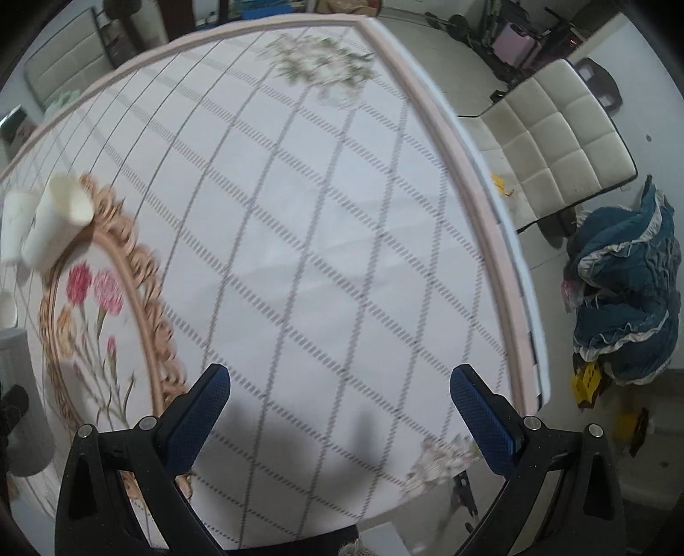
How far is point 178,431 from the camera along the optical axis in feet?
0.208

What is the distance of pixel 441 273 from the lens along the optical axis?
232 millimetres

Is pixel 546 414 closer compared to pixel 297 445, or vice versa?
pixel 297 445

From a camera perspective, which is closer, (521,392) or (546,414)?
(521,392)

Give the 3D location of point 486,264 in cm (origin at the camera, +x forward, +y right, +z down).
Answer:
(24.4, 15.4, -2.7)

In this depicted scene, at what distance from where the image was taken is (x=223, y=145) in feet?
0.685

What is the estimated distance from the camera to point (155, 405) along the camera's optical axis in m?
0.174

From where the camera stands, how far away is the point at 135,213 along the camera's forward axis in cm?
18.7

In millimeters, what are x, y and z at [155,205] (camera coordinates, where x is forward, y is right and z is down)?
(192, -171, -79)

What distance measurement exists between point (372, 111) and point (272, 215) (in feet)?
0.544

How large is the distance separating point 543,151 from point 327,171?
729mm

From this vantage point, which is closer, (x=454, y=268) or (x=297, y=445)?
(x=297, y=445)

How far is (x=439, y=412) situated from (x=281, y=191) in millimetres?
248

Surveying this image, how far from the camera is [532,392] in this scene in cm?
24.1

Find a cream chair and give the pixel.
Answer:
(560, 146)

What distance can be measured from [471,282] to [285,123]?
0.799 ft

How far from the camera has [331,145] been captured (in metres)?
0.227

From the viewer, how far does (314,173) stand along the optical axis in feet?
0.725
